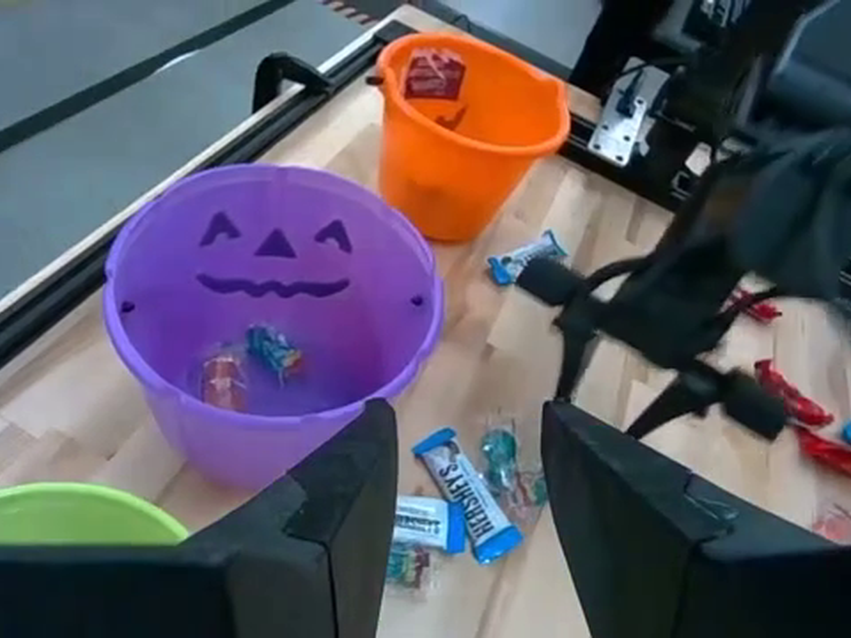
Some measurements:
Which side of the image should the purple bucket near x=266, y=245 move toward to become horizontally centred?
right
If you use the green bucket near x=43, y=513 as a reference, is the purple bucket near x=266, y=245 on the left or the right in the photo?
right
would the green bucket near x=43, y=513 travel farther from the camera or closer to it on its way to the purple bucket near x=266, y=245?
farther
Toward the purple bucket near x=266, y=245, does the green bucket near x=43, y=513 need to move up or down in the image?
up
